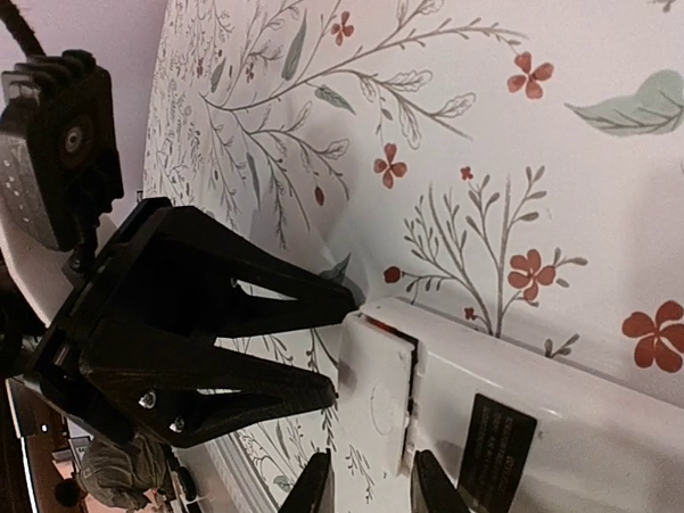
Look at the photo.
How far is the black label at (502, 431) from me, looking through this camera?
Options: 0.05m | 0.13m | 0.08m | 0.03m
0.08m
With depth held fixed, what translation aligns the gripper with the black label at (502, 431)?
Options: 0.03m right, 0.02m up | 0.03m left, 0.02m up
0.03m right, 0.02m up
